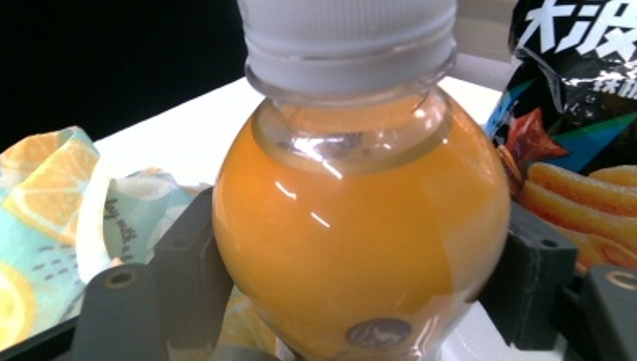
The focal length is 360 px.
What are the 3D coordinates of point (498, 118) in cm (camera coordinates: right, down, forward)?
(8.0, -2.8, 15.8)

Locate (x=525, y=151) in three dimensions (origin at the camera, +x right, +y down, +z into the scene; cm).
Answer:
(8.0, -1.1, 13.7)

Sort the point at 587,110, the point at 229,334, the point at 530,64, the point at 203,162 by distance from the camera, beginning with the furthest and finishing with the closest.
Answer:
the point at 203,162 > the point at 530,64 > the point at 587,110 > the point at 229,334

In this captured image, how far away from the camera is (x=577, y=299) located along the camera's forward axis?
0.065 m

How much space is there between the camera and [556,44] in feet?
0.417

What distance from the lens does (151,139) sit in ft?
1.099

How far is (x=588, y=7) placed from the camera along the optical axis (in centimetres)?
12.1

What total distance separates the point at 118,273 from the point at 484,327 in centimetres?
16.4

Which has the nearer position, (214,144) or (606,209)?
(606,209)

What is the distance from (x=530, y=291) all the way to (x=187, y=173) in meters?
0.264

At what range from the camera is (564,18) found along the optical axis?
4.98 inches

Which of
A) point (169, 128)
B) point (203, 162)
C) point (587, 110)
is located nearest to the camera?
point (587, 110)

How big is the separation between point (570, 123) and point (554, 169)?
1.7 cm

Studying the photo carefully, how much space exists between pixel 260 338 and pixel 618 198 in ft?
0.409

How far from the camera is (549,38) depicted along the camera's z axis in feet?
0.425

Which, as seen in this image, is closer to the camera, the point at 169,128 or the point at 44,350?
the point at 44,350

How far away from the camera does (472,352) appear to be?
16.0 centimetres

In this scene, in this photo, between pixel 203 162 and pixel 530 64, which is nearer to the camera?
pixel 530 64

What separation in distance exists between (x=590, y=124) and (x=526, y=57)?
0.040 meters

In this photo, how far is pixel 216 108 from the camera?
1.211 feet

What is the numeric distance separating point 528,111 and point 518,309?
0.093m

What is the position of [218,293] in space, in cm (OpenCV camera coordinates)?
(-2.3, 2.6, 8.0)

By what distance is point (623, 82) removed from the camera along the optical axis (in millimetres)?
110
